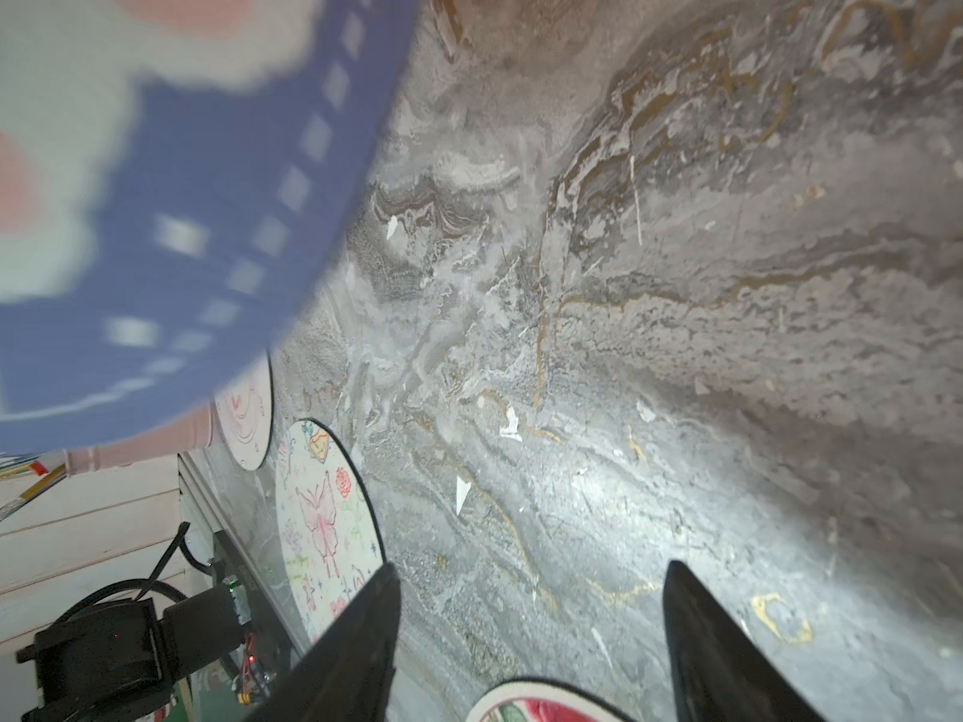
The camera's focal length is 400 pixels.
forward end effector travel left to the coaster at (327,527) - 6.0 inches
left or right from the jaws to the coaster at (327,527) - left
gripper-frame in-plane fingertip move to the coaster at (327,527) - left by 6.3 inches; down by 6.0 inches
